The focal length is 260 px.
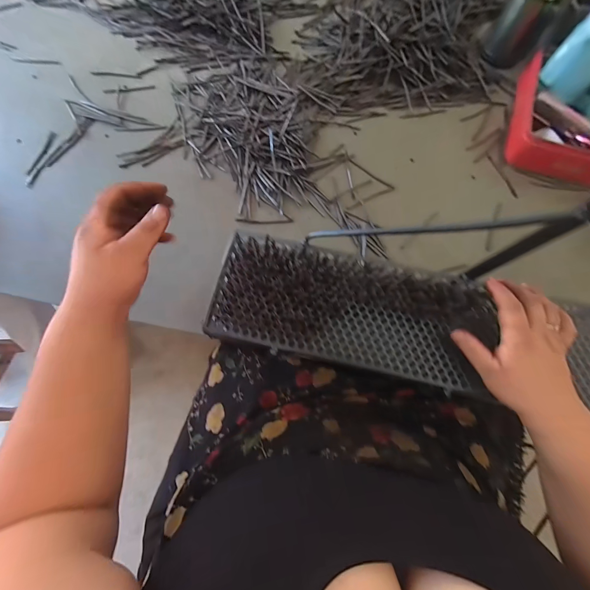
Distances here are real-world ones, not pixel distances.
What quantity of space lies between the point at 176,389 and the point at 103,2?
1.017m

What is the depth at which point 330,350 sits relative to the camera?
32.6 centimetres

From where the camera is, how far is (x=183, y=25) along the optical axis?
556mm

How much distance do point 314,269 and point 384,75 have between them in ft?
1.464

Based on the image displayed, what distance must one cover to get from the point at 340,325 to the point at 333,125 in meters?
0.395

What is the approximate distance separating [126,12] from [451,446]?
1049 millimetres

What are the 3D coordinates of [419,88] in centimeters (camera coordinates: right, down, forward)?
(23.7, -39.4, 50.3)

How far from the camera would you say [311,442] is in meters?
0.329

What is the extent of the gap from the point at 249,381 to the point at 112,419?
7.27 inches

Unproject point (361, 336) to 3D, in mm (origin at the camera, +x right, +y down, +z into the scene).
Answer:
(83, 52, 328)

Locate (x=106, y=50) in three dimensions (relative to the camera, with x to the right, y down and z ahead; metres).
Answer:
(-0.390, -0.505, 0.545)

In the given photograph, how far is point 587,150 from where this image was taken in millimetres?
437

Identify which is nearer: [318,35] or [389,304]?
[389,304]

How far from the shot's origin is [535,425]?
0.276 meters

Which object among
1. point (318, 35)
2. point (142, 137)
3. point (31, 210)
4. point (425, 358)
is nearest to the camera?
point (425, 358)

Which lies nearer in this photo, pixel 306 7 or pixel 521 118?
pixel 521 118

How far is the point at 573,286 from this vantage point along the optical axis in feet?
1.692

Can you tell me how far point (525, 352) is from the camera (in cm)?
27.5

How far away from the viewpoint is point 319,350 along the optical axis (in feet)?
1.068

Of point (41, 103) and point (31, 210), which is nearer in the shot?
point (31, 210)

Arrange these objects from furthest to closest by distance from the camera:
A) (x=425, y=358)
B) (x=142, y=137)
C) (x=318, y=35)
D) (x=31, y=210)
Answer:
(x=318, y=35)
(x=142, y=137)
(x=31, y=210)
(x=425, y=358)

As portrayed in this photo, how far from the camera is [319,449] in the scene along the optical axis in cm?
32.2

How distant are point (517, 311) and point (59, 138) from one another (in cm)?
76.9
